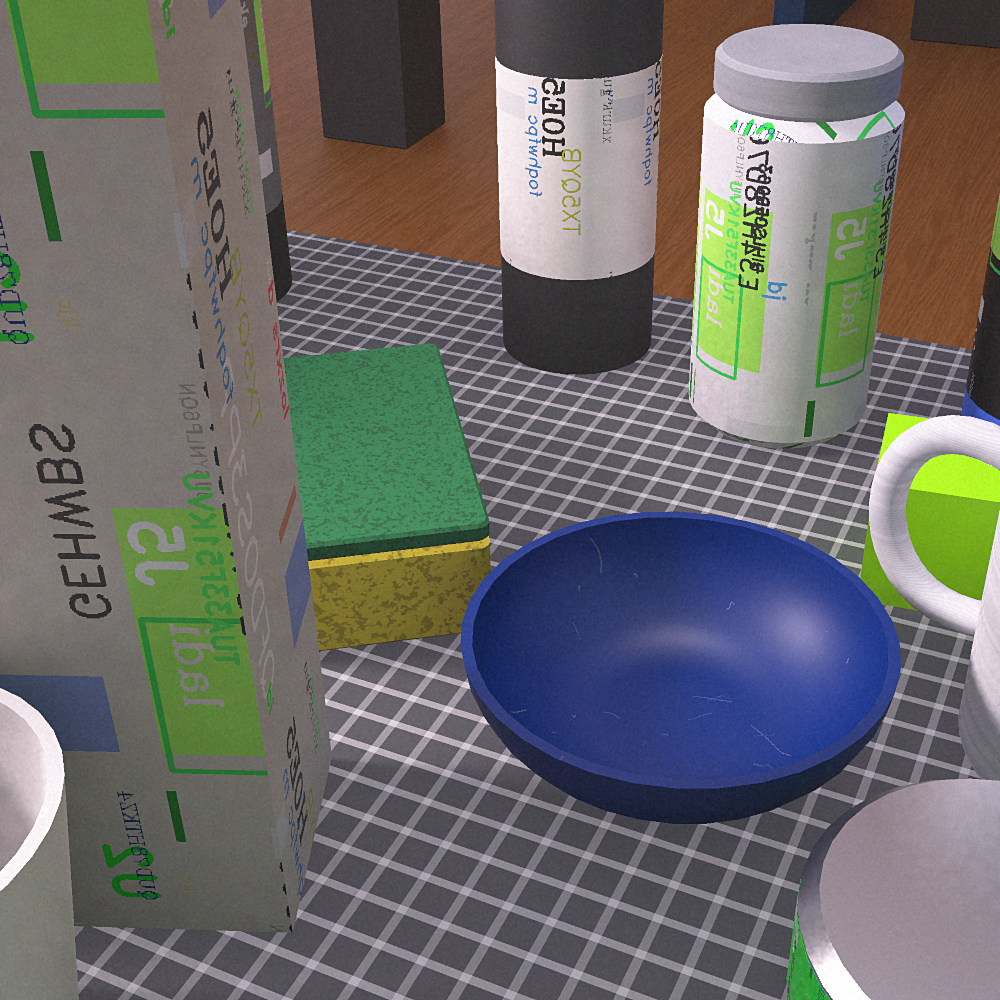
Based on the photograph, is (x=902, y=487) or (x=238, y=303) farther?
(x=902, y=487)

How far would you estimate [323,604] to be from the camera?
406 millimetres

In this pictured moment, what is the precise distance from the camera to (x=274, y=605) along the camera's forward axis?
30.8cm

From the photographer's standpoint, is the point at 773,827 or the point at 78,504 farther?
the point at 773,827

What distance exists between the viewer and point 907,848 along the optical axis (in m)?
0.303

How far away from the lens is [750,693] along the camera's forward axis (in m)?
0.391

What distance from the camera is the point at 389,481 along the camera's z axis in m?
0.421

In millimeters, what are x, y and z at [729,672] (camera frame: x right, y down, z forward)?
(64, 48, 399)

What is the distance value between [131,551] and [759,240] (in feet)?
0.852

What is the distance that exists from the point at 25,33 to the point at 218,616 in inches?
4.48

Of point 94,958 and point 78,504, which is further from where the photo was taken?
point 94,958

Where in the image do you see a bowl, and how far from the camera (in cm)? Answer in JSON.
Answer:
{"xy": [679, 664], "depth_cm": 40.2}

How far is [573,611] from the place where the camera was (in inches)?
16.04

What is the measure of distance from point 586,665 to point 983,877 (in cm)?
13.4

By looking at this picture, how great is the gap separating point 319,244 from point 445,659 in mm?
310

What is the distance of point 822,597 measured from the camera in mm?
392

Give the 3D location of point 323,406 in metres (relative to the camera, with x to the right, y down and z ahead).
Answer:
(-0.057, -0.030, 0.459)

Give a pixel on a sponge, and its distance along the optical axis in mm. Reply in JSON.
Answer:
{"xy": [385, 495], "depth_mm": 414}

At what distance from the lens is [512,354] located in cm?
56.7
